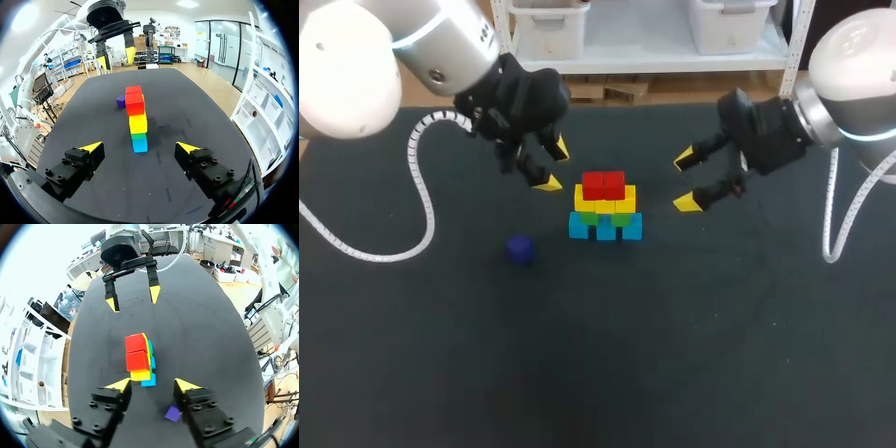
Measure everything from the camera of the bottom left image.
d(the tower @ [139, 360], the purple cube @ [173, 413]) ... 15 cm.
measured distance point [211, 264] to point [121, 370] ... 200 cm.
lens-to-purple cube @ [173, 413] distance ... 18 cm.
the tower @ [139, 360]-point [213, 266] closer to camera ... The tower @ [139, 360].
